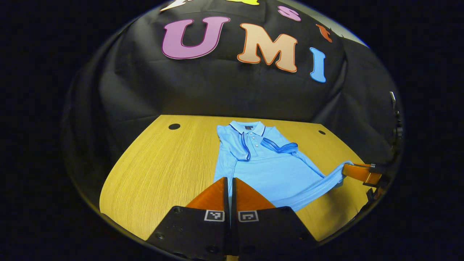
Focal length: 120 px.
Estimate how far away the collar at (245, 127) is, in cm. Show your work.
True size ≈ 14.0 cm
Opposite edges: (232, 127), (265, 128)
Size in pixels = √((265 − 232)² + (128 − 127)²) = 33 px
Distance = focal length × true size / size in pixels = 120 × 14.0 / 33 = 50.9 cm
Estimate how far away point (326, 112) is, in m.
0.617
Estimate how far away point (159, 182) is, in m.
0.217
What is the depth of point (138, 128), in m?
0.501
